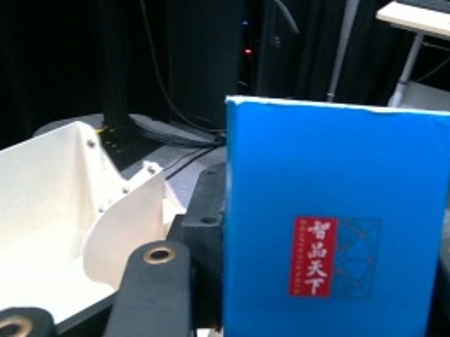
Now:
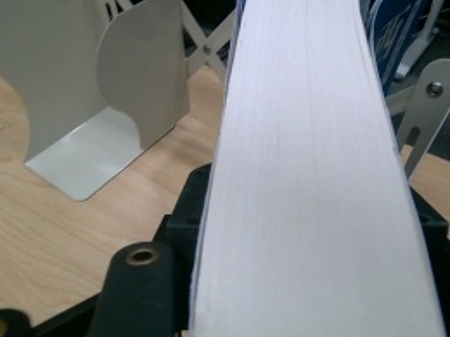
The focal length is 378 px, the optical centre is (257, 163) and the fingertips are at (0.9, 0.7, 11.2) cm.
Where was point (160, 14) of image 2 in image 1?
[143, 201]
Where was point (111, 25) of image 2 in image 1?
[101, 217]
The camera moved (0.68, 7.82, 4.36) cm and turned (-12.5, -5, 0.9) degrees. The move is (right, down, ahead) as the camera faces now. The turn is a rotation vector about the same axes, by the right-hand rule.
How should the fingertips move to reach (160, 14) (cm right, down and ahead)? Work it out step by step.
Same point in image 1: (143, 201)
Lens distortion: small
With the camera's turn undone = (143, 201) rotated by (12.5, 5, -0.9) degrees = (178, 120)
Shift in y = 120 - 14 = 106 px
Pixels from centre = 120 - 163 = -43 px
Depth = (focal length * move down - pixels from centre * move ahead) / shift = (378 * 7.82 - (-43) * 4.36) / 106 = (2955.96 - (-187.48)) / 106 = 3143.44 / 106 = 29.7 cm
Right of the camera = (x - centre x) * depth / focal length = (160 - 257) * 29.7 / 378 = -7.6 cm
Down from the camera = (y - centre y) * depth / focal length = (14 - 163) * 29.7 / 378 = -11.7 cm
Offset = (right, down, depth) - fingertips = (-7.6, -11.7, 29.7) - (0.9, 0.7, 11.2) = (-8.5, -12.4, 18.5) cm
Between the fingers? no
